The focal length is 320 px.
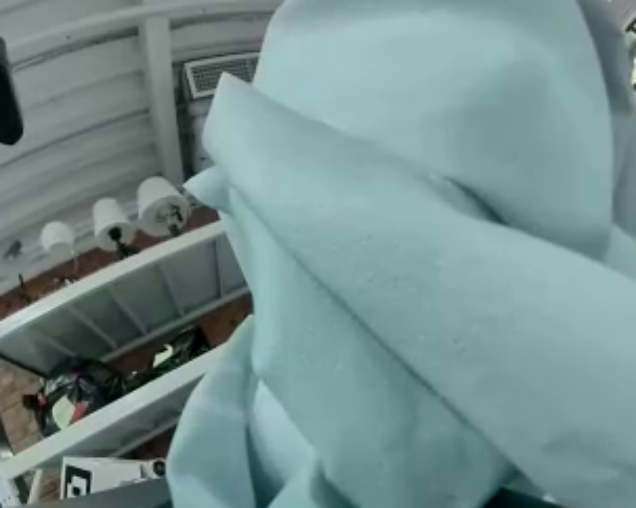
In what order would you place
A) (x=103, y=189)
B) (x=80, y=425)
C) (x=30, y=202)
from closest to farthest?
(x=80, y=425), (x=30, y=202), (x=103, y=189)

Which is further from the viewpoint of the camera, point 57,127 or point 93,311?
point 57,127

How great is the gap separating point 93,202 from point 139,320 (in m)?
0.90

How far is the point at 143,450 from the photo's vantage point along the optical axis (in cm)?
106.7

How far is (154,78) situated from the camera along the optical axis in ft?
4.14

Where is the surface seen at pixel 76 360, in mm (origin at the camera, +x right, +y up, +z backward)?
(-773, -314, -828)

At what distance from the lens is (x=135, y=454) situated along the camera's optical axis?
1043 mm

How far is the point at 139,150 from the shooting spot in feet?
5.37

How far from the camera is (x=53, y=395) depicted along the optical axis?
0.72 metres

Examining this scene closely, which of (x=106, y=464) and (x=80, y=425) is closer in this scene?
(x=106, y=464)

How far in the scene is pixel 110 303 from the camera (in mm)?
1004

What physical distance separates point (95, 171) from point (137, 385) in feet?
4.43

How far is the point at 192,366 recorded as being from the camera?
794 mm

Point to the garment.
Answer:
[485, 250]

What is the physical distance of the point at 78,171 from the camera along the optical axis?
146.7cm

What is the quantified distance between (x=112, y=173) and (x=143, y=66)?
61.6 centimetres

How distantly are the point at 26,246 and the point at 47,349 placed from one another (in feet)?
2.58

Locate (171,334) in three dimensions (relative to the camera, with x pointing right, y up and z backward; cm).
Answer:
(-70.2, -37.0, -139.3)
